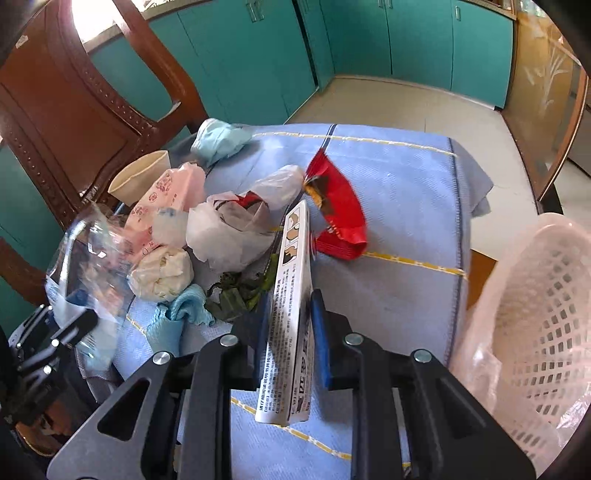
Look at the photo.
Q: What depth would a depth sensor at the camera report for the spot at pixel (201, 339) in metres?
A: 0.178
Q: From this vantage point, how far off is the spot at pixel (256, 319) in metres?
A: 0.092
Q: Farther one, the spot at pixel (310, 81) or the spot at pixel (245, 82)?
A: spot at pixel (310, 81)
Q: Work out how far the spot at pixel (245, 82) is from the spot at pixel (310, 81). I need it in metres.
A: 0.573
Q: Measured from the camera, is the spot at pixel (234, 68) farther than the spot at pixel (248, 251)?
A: Yes.
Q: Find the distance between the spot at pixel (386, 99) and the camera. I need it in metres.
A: 1.078
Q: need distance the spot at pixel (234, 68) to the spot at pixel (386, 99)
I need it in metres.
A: 0.906
